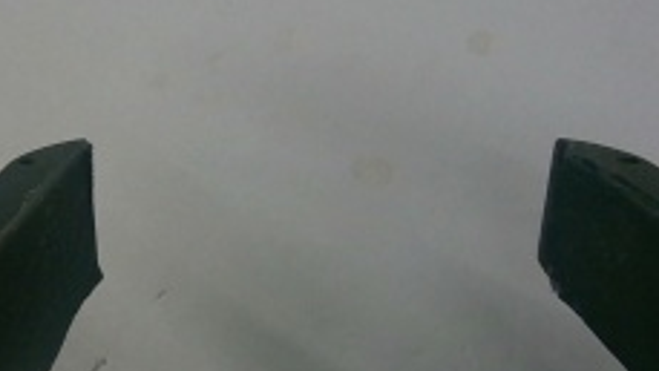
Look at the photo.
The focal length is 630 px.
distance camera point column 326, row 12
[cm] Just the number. 16
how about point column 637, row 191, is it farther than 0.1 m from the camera no
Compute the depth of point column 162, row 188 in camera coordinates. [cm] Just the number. 14
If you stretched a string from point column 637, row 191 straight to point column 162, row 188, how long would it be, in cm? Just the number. 10
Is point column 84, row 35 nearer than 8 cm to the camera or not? no
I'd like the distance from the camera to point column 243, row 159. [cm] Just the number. 14
